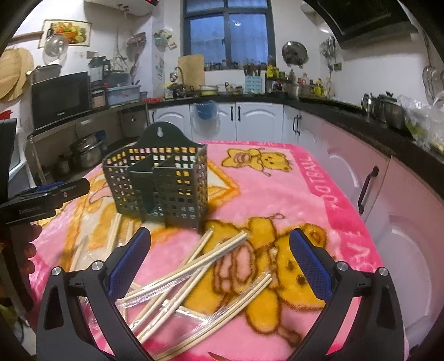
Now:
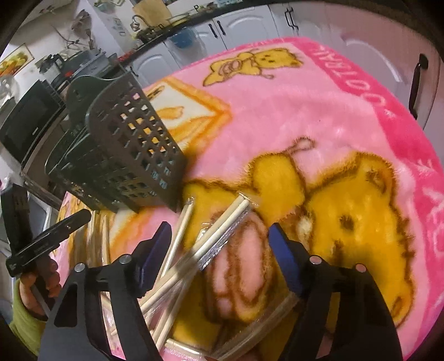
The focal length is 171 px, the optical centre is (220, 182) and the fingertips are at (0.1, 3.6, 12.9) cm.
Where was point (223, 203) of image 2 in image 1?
[231, 234]
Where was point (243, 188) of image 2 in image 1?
[244, 229]
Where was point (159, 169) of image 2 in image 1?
[200, 206]
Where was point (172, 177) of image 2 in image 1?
[202, 214]
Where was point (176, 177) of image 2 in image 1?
[203, 214]
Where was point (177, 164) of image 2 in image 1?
[205, 208]
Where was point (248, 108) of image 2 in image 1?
[251, 191]
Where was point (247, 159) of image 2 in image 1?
[247, 217]
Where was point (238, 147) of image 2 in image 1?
[242, 210]
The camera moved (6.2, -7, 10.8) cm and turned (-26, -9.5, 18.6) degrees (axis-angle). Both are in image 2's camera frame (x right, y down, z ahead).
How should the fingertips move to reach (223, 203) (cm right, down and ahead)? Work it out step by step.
Match in image 1: (231, 234)
Lens distortion: small
Corrected for the turn = (231, 234) rotated by (26, 9.5, -18.6) degrees = (263, 145)
Shift in y = 145 − 203 = -58 px
Pixels from centre = 145 − 182 = -37 px
Depth = (focal length × move down − pixels from centre × move ahead) ÷ shift = (171 × (-7) − (-37) × 10.8) ÷ (-58) = (-1197 − (-399.6)) ÷ (-58) = -797.4 ÷ (-58) = 13.7 cm
Right of the camera = (x − centre x) × depth ÷ focal length = (223 − 220) × 13.7 ÷ 171 = 0.2 cm
Down from the camera = (y − centre y) × depth ÷ focal length = (203 − 182) × 13.7 ÷ 171 = 1.7 cm
Offset = (right, down, depth) − fingertips = (0.2, 1.7, 13.7) − (0.1, 3.6, 12.9) = (0.1, -1.9, 0.8) cm
Is that point where the fingertips would close? maybe
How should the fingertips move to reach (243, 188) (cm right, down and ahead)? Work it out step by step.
Match in image 1: (244, 229)
Lens distortion: small
Corrected for the turn = (244, 229) rotated by (26, 9.5, -18.6) degrees = (275, 136)
Shift in y = 136 − 188 = -52 px
Pixels from centre = 136 − 182 = -46 px
Depth = (focal length × move down − pixels from centre × move ahead) ÷ shift = (171 × (-7) − (-46) × 10.8) ÷ (-52) = (-1197 − (-496.8)) ÷ (-52) = -700.2 ÷ (-52) = 13.5 cm
Right of the camera = (x − centre x) × depth ÷ focal length = (243 − 220) × 13.5 ÷ 171 = 1.8 cm
Down from the camera = (y − centre y) × depth ÷ focal length = (188 − 182) × 13.5 ÷ 171 = 0.5 cm
Offset = (right, down, depth) − fingertips = (1.8, 0.5, 13.5) − (0.1, 3.6, 12.9) = (1.7, -3.1, 0.6) cm
Is that point where the fingertips would close? no
